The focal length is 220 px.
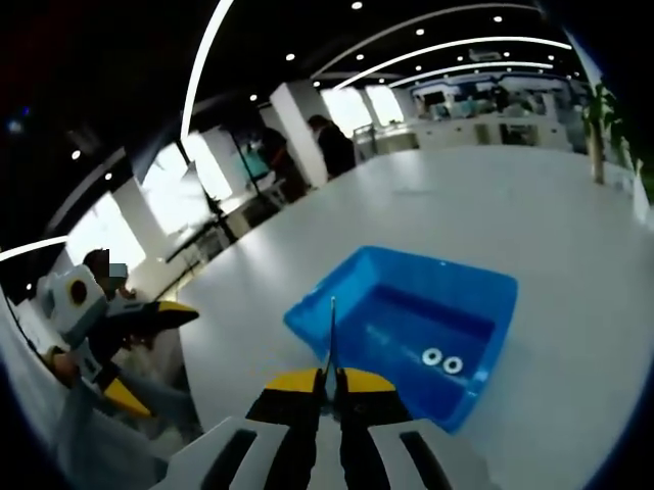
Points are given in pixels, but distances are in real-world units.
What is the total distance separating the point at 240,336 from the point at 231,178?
419.5 centimetres

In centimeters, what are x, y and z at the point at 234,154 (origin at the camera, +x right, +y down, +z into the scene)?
(-90.4, -102.1, 174.0)

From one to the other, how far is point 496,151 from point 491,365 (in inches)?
32.38

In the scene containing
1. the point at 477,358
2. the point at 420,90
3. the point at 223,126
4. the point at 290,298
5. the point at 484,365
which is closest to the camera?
the point at 484,365

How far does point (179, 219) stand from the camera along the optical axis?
320.0cm

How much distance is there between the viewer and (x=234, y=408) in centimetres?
18.1

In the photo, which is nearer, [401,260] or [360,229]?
[401,260]

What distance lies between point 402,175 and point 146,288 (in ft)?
14.468

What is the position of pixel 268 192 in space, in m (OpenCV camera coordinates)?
(-0.636, -0.720, 2.105)

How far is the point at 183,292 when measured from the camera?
1.841ft

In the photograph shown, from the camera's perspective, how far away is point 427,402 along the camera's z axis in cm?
12.7

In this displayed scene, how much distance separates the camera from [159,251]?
306.6 centimetres

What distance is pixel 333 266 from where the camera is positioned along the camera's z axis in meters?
0.342

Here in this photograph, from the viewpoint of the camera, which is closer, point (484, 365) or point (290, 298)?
point (484, 365)

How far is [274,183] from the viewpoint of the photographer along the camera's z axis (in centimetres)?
218.8

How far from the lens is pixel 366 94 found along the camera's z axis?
4.407 m

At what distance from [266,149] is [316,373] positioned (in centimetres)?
248.5
